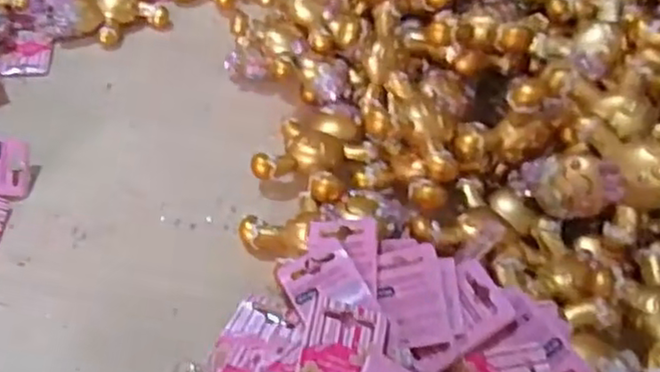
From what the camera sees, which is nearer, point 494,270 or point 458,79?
point 494,270

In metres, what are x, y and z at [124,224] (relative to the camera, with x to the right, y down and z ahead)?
(-0.155, 0.029, 0.490)

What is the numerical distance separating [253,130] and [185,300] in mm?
187

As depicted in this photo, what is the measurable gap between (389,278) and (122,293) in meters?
0.179

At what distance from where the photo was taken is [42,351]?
40.8cm

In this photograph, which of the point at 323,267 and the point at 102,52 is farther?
the point at 102,52

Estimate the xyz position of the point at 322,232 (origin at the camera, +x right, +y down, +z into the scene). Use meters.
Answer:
(-0.007, 0.032, 0.466)

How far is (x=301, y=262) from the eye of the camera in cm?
44.8

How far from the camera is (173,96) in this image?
60.7cm

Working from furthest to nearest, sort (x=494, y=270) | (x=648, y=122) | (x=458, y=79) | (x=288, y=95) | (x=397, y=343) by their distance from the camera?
1. (x=288, y=95)
2. (x=458, y=79)
3. (x=648, y=122)
4. (x=494, y=270)
5. (x=397, y=343)

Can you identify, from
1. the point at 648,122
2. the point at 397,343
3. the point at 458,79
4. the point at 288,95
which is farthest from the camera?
the point at 288,95

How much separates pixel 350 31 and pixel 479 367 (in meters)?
0.274

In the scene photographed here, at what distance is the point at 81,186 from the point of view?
1.662 feet

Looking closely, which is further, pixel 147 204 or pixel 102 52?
pixel 102 52

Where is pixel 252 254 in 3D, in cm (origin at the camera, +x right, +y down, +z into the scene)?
(-5.8, 5.0, 48.7)

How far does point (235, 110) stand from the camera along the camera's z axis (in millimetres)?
602

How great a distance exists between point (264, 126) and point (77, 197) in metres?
0.176

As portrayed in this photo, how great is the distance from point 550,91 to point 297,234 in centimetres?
20.5

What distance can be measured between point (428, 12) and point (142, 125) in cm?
26.5

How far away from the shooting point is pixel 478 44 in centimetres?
56.4

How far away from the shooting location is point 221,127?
1.912 ft

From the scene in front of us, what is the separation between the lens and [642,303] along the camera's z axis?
1.522ft

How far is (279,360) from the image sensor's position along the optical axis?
406 millimetres
